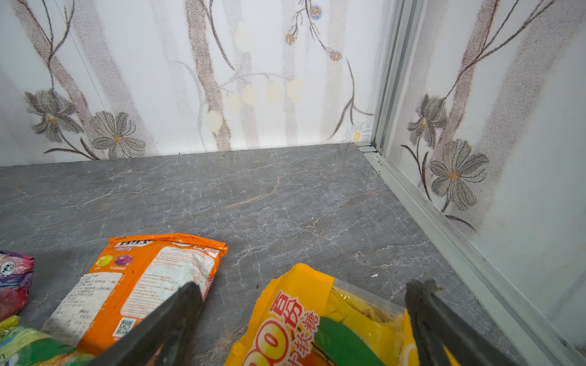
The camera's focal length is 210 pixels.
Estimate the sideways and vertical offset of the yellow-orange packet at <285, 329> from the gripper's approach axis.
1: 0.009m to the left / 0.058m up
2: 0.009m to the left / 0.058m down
2
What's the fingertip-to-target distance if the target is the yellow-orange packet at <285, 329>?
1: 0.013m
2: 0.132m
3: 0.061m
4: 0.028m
3
